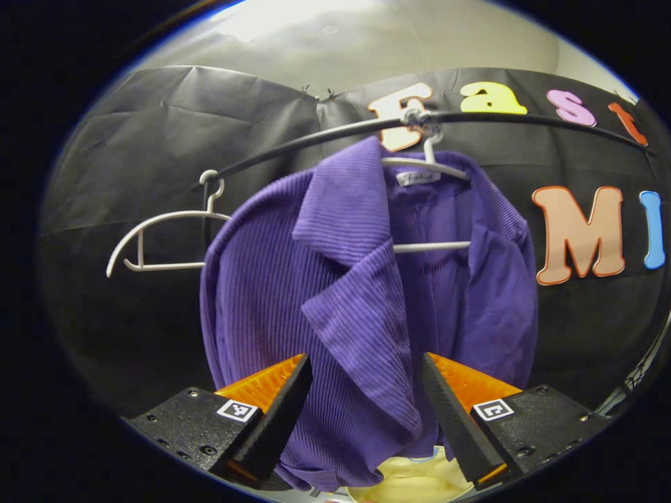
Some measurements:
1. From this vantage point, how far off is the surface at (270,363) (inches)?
That's 5.5 in.
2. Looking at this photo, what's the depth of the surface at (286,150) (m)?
The depth is 0.271 m.
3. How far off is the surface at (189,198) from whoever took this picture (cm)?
45.8 cm, roughly.
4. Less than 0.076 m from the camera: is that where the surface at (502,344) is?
nope
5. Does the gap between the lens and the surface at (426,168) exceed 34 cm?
nope
